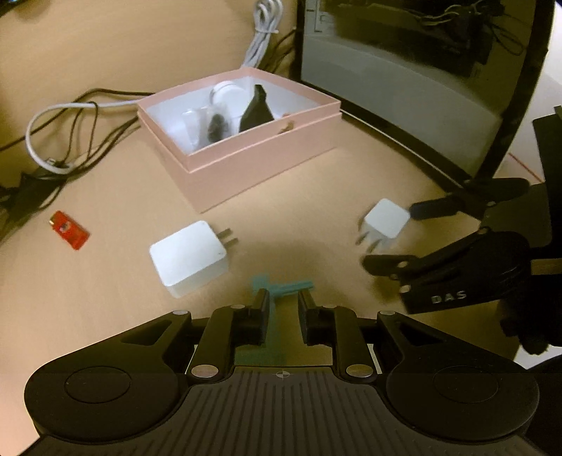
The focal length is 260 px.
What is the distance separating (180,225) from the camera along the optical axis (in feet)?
0.794

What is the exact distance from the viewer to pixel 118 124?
1.134 ft

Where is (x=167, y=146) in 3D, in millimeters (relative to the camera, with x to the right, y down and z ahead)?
(-113, -84, 230)

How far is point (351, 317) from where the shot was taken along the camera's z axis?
9.1 cm

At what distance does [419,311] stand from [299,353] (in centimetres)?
8.7

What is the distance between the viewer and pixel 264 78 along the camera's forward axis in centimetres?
35.7

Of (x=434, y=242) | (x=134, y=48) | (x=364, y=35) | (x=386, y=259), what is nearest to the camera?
(x=386, y=259)

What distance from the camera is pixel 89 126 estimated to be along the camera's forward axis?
1.014ft

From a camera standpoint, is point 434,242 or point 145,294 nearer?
point 145,294

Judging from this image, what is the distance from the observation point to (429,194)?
0.922 ft

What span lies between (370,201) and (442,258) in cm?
13.5

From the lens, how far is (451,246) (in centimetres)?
14.6

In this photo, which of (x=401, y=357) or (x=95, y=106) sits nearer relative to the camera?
(x=401, y=357)

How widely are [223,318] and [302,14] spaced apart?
1.448ft

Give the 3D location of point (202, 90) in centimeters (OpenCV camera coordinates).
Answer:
(-12.1, -21.7, 34.5)

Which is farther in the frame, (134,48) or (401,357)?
(134,48)

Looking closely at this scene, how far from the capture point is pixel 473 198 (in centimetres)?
17.6

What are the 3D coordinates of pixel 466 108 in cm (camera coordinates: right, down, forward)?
(20.4, -13.6, 21.3)

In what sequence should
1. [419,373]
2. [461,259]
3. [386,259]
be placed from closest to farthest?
[419,373], [461,259], [386,259]

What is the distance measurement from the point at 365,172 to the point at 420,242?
0.364 ft

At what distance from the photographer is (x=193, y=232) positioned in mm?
206

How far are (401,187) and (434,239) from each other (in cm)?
7.9

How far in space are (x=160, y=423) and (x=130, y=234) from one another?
0.772ft
